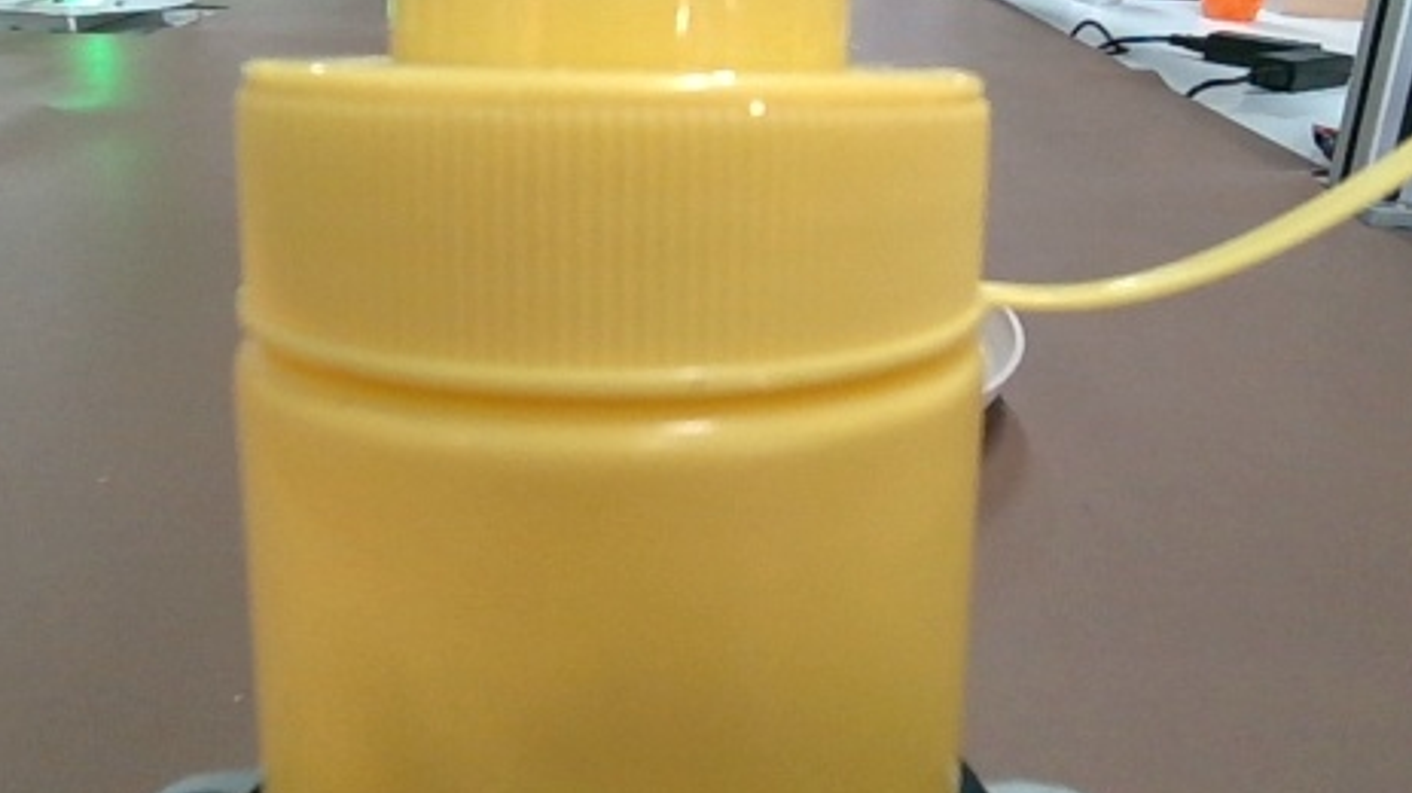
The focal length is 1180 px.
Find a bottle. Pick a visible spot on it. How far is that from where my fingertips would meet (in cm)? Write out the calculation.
Where the fingertips would meet: at (652, 709), depth ≈ 16.4 cm
Bottle: at (611, 364), depth ≈ 8.2 cm
Forward = object depth − fingertip depth = 8.2 − 16.4 = -8.2 cm
Right of the fingertips ≈ 0.3 cm
Down from the fingertips ≈ -5.4 cm
Total distance = √(forward² + right² + down²) = √((-8.2)² + 0.3² + (-5.4)²) = 9.8 cm
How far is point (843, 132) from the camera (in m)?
0.084
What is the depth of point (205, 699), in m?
0.262
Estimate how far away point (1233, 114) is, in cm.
96.2
